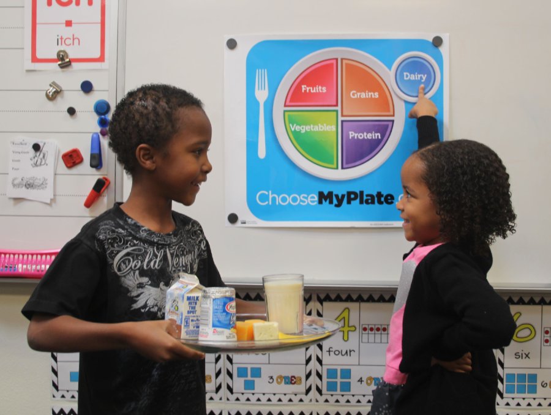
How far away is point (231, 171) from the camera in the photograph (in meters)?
1.46

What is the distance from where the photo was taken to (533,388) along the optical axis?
1422mm

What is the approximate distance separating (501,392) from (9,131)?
1634mm

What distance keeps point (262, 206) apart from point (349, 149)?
30cm

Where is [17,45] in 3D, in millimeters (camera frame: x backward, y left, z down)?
(-1500, 774, -486)

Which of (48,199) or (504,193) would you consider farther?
(48,199)

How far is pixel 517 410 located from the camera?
1432 millimetres

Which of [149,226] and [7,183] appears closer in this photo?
[149,226]

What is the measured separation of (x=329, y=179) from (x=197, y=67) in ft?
1.66

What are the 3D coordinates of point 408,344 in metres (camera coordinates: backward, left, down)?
(-0.94, -0.25, 0.26)

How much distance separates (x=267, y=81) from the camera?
4.77 ft

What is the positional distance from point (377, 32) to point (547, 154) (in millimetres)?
597

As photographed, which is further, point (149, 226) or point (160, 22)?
point (160, 22)

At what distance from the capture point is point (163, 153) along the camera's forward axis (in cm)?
92

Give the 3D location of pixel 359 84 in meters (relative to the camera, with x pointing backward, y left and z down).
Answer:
(-1.44, -0.24, -0.36)

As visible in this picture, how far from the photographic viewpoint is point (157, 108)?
3.04ft

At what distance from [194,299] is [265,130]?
28.7 inches

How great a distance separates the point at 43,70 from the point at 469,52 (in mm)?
1251

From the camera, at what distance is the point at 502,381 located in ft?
4.69

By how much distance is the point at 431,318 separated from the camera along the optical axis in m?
0.93

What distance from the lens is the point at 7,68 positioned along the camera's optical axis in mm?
1506
